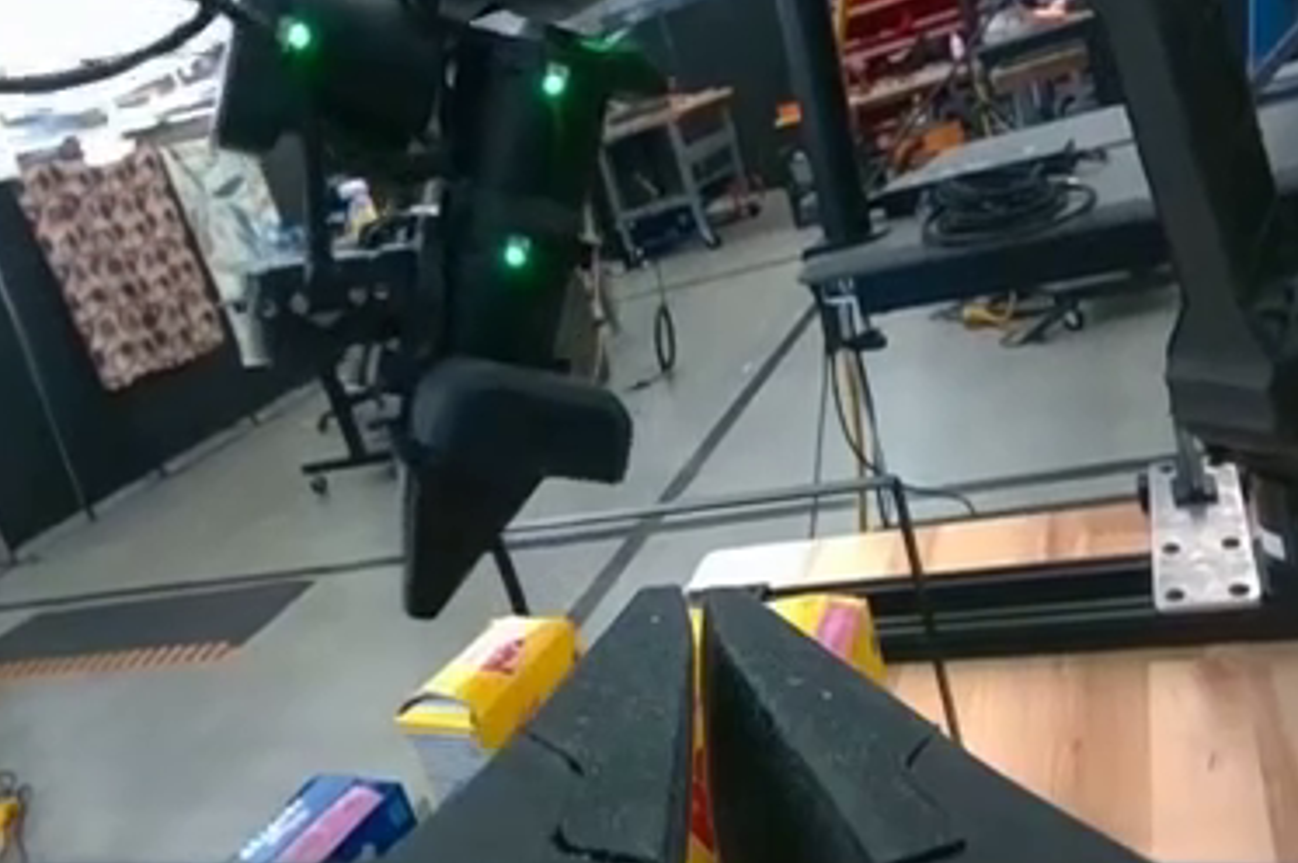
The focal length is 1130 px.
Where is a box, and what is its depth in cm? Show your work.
Location: (485, 694)
Opposite edges: (417, 757), (564, 619)
Span in the image = √((564 - 417)² + (757 - 619)²) = 202 px
Actual span ≈ 7.7 cm
Depth = focal length × actual span / span in the image = 1130 × 7.7 / 202 = 43.1 cm
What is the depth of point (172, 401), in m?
5.765
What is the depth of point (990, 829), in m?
0.061
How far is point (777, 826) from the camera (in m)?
0.075
